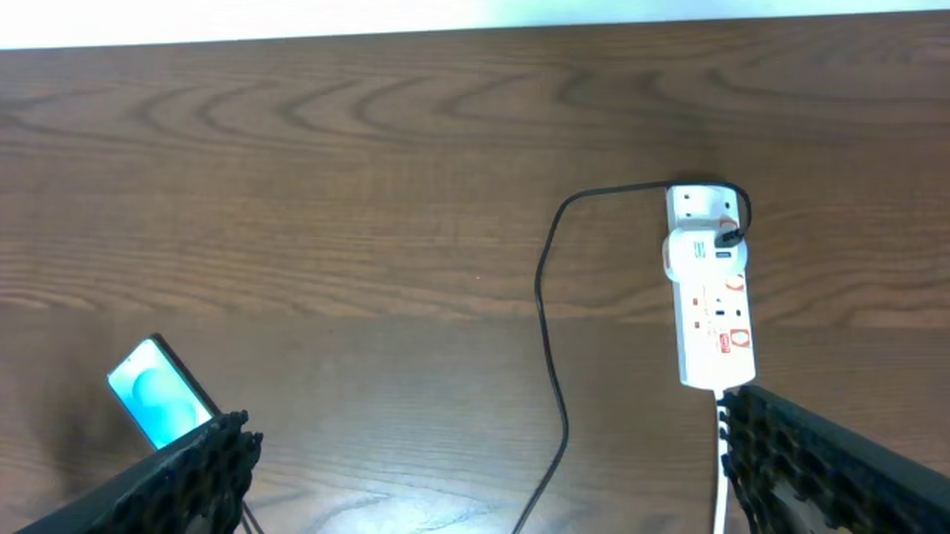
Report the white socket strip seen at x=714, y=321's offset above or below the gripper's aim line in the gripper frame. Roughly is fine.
Down 17 cm

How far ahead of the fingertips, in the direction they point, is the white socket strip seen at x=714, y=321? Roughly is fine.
32 cm

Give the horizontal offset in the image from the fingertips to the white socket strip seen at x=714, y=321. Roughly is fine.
Right 23 cm

